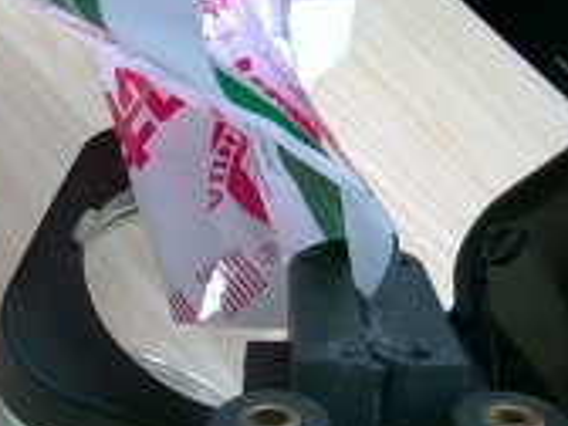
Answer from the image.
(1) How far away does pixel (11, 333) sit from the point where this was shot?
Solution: 0.116 meters
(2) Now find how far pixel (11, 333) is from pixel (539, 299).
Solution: 0.097 meters
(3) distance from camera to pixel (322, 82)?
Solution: 0.384 meters
